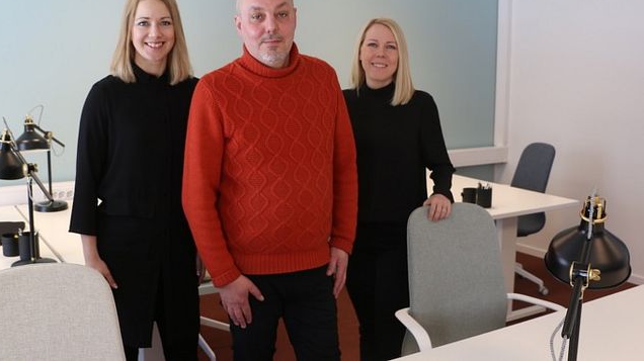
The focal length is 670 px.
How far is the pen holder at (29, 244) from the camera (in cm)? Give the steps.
Edges: (29, 231), (29, 260)
Real span ≈ 10.5 cm
Apparent span = 260 - 231 = 29 px
Distance from the camera = focal length × real span / apparent span = 670 × 10.5 / 29 = 242.6 cm
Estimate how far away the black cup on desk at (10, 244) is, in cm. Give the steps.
Edges: (10, 232), (10, 257)
Real span ≈ 9.2 cm
Apparent span = 257 - 232 = 25 px
Distance from the camera = focal length × real span / apparent span = 670 × 9.2 / 25 = 246.6 cm
